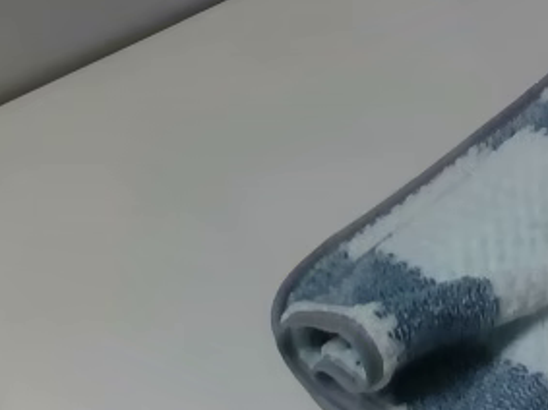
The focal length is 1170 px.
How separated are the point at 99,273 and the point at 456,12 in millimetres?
230

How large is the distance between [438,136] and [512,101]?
0.127ft

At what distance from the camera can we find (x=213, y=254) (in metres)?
0.54

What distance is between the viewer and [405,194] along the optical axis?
0.54 metres

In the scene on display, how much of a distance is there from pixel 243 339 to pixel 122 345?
53 millimetres

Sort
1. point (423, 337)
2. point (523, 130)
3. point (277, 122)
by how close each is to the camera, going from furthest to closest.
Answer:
point (277, 122), point (523, 130), point (423, 337)

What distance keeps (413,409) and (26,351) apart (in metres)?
0.18

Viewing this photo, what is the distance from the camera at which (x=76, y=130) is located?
1.973 ft

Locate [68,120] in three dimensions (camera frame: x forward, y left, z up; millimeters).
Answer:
(606, 102, 41)

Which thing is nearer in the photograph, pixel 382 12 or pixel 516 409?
pixel 516 409

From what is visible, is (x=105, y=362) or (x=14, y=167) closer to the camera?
(x=105, y=362)

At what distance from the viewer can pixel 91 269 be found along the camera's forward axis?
1.791 feet

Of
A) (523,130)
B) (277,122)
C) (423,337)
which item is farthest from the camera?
(277,122)

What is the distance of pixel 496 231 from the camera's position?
1.500 ft

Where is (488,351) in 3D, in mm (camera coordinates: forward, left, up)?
(443, -82, -56)

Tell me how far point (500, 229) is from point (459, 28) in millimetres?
181

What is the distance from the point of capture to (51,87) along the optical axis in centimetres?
62.2

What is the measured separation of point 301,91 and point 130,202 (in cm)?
10.3

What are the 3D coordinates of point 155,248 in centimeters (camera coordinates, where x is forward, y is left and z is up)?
(54.8, 5.4, -2.0)

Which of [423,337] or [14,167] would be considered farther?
[14,167]

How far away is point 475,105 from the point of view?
575 millimetres

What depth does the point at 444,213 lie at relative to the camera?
1.588 feet

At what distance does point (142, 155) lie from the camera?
0.58 meters
